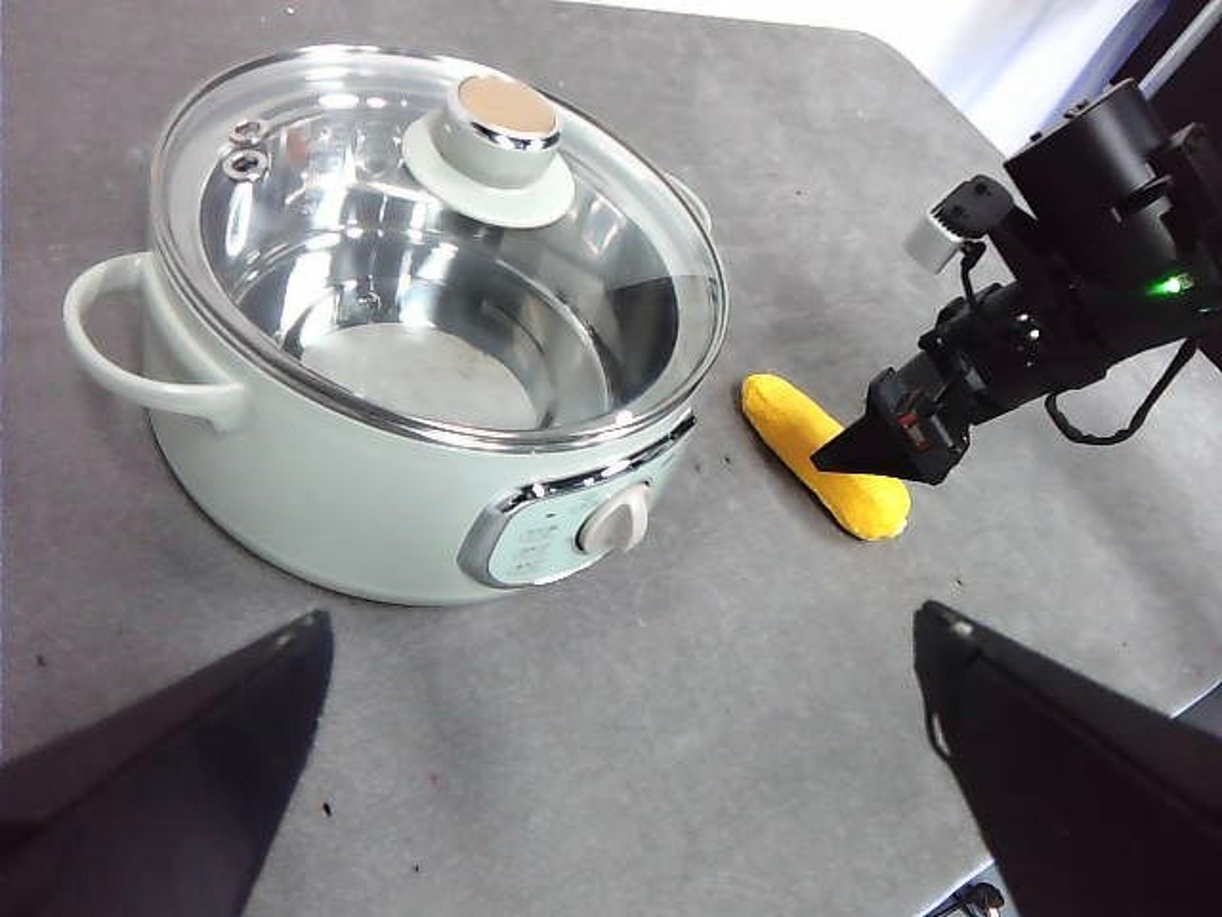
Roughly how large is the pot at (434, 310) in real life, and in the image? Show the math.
Actual span: about 22.9 cm
Edges: (151, 173), (665, 480)
Span in pixels = sqrt((665 - 151)^2 + (480 - 173)^2) = 599 px
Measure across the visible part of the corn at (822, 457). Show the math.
Actual span: about 13.5 cm
Edges: (742, 382), (901, 531)
Span in pixels = sqrt((901 - 742)^2 + (531 - 382)^2) = 218 px
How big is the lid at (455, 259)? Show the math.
Actual span: about 23.1 cm
Edges: (172, 118), (698, 381)
Span in pixels = sqrt((698 - 172)^2 + (381 - 118)^2) = 588 px
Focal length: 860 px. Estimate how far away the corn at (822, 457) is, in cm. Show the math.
Distance from the camera = focal length * actual span / span in pixels = 860 * 13.5 / 218 = 53.3 cm
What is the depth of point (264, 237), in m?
0.39
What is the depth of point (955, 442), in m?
0.47
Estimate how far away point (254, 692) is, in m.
0.11
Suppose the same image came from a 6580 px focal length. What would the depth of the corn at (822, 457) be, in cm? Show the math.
Distance from the camera = focal length * actual span / span in pixels = 6580 * 13.5 / 218 = 407.5 cm
